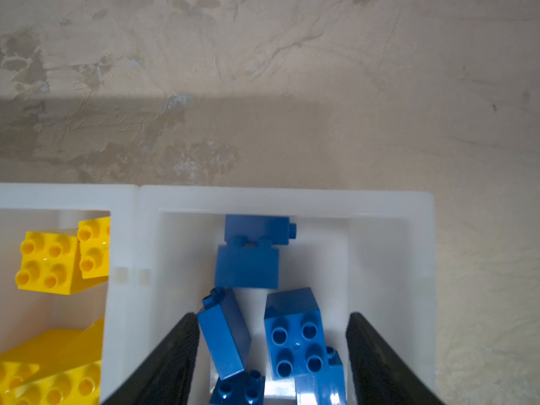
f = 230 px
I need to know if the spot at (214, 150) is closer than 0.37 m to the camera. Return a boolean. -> true
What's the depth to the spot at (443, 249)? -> approx. 0.163 m
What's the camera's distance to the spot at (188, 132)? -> approx. 0.178 m
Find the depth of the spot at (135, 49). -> approx. 0.184 m
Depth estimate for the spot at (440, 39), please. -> approx. 0.171 m
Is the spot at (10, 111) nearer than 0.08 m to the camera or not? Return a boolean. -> false
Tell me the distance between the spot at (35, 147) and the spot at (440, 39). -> approx. 0.329 m
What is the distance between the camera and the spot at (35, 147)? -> approx. 0.185 m
